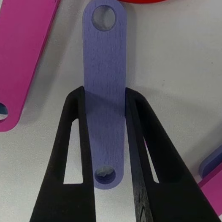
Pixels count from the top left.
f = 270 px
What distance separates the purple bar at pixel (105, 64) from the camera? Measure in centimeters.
About 11.2 cm.
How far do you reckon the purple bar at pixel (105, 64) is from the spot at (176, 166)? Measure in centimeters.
5.1 cm
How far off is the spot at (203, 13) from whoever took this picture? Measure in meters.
0.119 m.
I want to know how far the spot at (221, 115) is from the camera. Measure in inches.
The camera is 5.3 in from the spot at (221, 115).
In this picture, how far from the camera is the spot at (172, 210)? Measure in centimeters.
7.0 cm, roughly.
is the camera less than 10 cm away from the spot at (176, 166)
Yes
